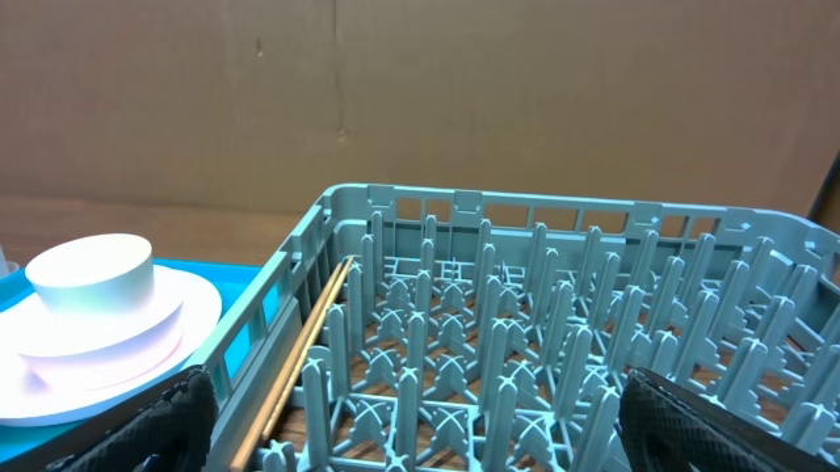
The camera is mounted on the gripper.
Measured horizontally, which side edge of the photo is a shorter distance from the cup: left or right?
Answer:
Left
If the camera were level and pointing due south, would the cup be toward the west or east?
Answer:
East
